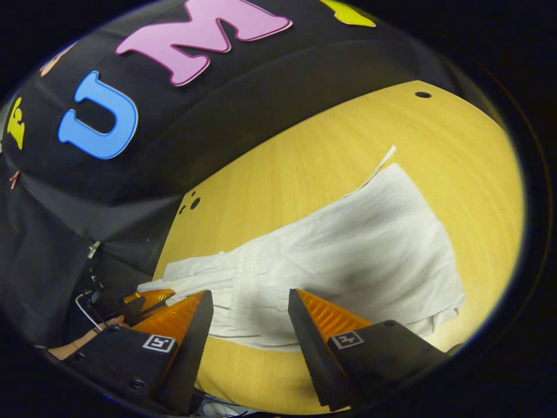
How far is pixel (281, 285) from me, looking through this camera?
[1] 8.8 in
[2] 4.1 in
[1]
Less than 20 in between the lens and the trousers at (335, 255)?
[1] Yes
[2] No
[1]
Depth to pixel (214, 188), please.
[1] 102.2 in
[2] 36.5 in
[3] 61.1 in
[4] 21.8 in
[4]
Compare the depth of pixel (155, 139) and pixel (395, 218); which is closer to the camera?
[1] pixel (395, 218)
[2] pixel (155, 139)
[1]
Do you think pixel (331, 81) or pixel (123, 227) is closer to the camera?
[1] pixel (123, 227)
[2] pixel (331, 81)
[2]
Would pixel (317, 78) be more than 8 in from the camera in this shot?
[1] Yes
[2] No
[1]
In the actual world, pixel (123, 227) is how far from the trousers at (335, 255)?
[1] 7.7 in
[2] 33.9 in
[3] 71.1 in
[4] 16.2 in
[2]
